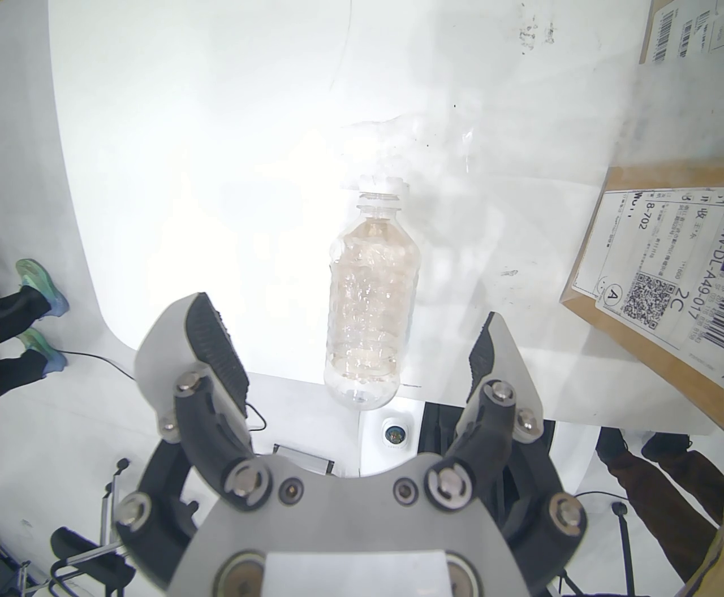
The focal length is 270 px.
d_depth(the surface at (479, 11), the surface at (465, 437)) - 8.9 cm
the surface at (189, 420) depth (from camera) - 7.3 cm
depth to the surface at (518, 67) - 17.3 cm
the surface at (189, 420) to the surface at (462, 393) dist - 26.6 cm
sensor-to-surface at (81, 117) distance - 22.9 cm
